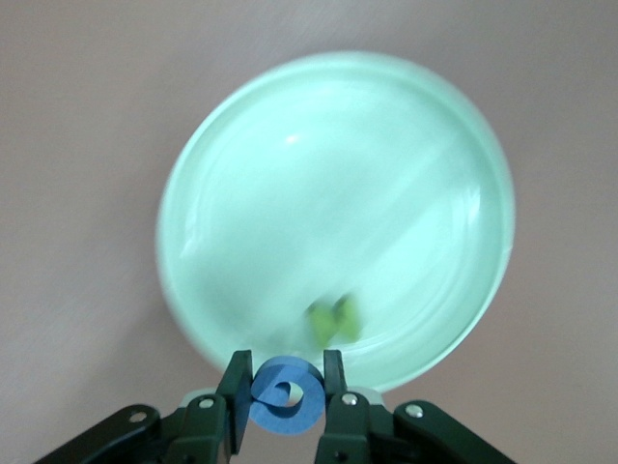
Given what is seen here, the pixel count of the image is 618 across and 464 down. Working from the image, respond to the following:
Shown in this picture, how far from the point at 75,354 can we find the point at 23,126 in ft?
0.462

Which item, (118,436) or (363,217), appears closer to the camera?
(118,436)

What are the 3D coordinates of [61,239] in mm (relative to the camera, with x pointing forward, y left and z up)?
(218, 147, -3)

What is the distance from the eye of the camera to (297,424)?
0.145 meters

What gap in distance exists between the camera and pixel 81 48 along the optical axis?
0.192 m

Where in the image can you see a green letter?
(329, 318)

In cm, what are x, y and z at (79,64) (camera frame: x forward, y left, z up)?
(19.4, 12.1, 8.9)

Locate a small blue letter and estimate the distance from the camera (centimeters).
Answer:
[285, 395], 14.4 centimeters

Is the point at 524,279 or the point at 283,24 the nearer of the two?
the point at 283,24

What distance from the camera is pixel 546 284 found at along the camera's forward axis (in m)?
0.258

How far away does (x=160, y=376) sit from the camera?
248 mm

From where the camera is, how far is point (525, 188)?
237mm

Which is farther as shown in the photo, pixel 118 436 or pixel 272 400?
pixel 272 400

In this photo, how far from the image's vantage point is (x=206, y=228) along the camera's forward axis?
8.53 inches

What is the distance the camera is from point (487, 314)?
0.260m

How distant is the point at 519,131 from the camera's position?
226 millimetres

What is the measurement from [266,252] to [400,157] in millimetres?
98

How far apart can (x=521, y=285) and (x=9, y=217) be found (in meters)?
0.324

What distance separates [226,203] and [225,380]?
11.0 centimetres
